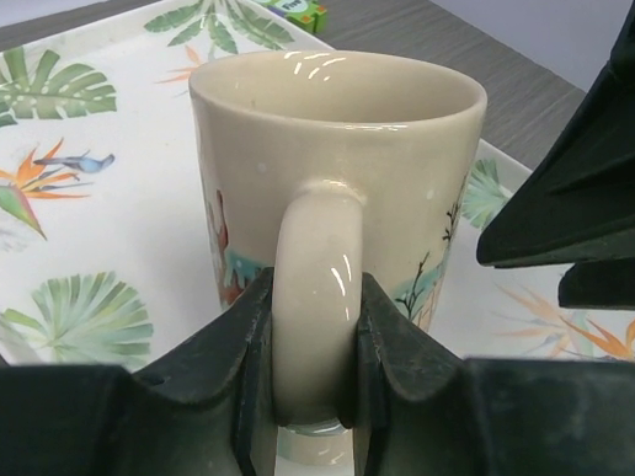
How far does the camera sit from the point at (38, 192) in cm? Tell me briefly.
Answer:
About 30.0 cm.
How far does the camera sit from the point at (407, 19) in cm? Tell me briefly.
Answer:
About 51.6 cm.
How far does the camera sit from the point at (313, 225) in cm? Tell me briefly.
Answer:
About 11.7 cm.
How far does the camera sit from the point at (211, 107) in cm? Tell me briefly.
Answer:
About 13.6 cm.
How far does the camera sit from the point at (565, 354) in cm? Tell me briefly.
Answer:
About 28.9 cm.
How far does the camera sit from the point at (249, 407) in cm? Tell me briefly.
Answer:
About 8.7 cm.
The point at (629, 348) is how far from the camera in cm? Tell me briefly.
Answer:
Looks like 29.8 cm.
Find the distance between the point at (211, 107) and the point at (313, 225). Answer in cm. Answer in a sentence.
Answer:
It's about 4.5 cm.
